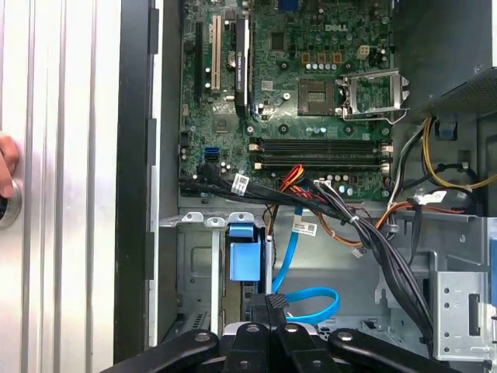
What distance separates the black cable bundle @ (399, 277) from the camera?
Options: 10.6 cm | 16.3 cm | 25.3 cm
25.3 cm
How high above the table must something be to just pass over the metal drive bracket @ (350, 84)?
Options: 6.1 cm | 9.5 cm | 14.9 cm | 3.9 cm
3.9 cm
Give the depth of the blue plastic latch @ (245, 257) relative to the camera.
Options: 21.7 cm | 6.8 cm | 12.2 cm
21.7 cm
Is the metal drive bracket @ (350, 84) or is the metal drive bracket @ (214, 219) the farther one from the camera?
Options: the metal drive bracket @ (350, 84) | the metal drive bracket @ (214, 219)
the metal drive bracket @ (350, 84)
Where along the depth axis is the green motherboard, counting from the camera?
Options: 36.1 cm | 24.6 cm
36.1 cm
